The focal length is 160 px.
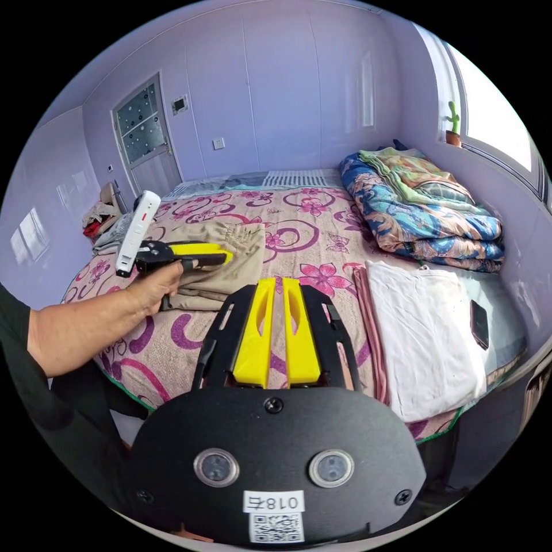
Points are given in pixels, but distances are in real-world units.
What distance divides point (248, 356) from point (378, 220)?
0.59 meters

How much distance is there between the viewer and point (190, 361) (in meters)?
0.28

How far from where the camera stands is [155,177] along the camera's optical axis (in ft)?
4.68

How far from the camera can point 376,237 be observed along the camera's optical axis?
17.94 inches

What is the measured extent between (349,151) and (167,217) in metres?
1.57

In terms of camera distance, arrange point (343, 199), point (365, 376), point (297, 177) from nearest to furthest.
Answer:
point (365, 376) → point (343, 199) → point (297, 177)

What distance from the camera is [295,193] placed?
843 mm

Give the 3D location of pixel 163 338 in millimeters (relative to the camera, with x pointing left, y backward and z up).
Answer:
(270, -311, -133)

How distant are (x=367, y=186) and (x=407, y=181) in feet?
0.65

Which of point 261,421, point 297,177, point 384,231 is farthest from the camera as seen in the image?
point 297,177

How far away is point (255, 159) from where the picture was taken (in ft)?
4.19

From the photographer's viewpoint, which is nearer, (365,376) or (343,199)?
(365,376)

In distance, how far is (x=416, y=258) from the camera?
421 millimetres

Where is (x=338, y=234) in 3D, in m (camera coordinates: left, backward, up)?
(-0.217, -0.540, 0.166)

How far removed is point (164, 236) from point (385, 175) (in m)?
1.13

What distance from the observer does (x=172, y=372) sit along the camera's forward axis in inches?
10.55

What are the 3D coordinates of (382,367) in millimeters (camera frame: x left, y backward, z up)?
(-188, -232, -154)

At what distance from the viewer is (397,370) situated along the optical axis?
21.5 centimetres

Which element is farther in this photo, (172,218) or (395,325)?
(172,218)

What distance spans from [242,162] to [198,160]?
1.631 ft

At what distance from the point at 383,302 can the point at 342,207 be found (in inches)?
21.00

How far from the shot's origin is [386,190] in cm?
53.3

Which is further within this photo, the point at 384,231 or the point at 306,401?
the point at 384,231
